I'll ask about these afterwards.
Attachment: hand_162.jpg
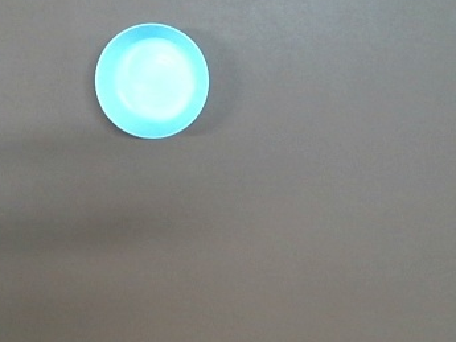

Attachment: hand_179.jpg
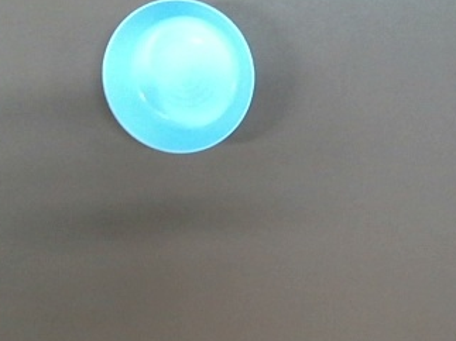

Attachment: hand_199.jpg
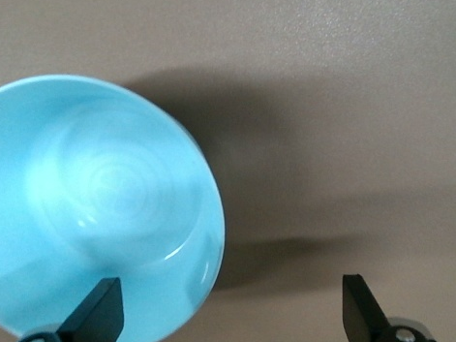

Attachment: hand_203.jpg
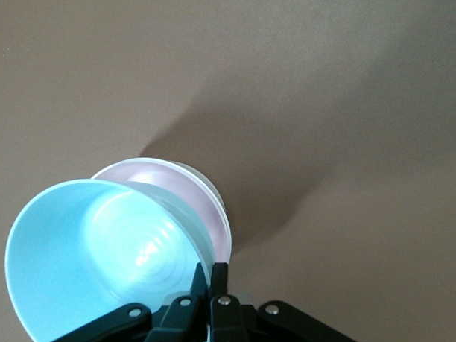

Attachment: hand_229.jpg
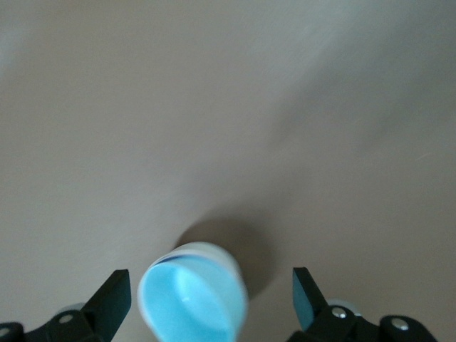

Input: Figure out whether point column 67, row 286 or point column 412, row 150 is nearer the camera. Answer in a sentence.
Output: Point column 412, row 150 is nearer the lens.
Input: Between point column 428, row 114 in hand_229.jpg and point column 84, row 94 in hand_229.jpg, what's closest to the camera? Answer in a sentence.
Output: Point column 428, row 114 in hand_229.jpg is closer.
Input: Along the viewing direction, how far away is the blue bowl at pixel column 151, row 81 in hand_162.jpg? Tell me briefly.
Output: Looks like 57.3 cm.
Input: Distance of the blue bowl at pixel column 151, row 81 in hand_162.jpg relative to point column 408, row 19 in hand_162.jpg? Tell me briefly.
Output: Somewhere around 28.7 cm.
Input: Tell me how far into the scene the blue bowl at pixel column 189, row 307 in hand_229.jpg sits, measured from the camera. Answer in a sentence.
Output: That's 30.8 cm.
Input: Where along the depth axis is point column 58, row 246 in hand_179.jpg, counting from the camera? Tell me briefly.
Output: Looks like 52.6 cm.
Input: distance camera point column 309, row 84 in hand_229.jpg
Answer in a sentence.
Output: That's 28.1 cm.
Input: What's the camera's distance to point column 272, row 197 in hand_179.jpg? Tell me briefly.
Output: 50.0 cm, roughly.
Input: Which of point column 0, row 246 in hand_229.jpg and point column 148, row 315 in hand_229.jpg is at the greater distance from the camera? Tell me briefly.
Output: Probably point column 0, row 246 in hand_229.jpg.
